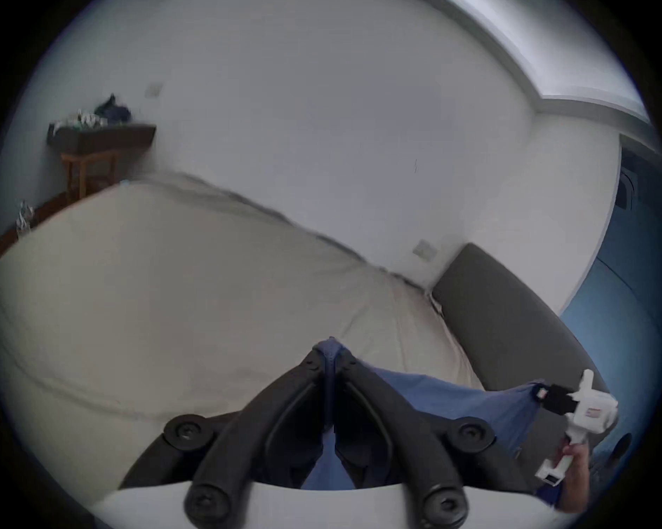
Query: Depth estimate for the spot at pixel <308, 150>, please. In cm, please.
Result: 95.2cm
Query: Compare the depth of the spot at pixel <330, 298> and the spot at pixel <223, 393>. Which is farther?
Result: The spot at pixel <330, 298>
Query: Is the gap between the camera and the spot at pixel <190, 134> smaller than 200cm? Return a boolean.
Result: True
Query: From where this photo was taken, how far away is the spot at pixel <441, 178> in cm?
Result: 102.7cm
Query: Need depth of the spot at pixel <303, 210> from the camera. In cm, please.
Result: 111.5cm
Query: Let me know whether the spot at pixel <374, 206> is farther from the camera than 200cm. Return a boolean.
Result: False
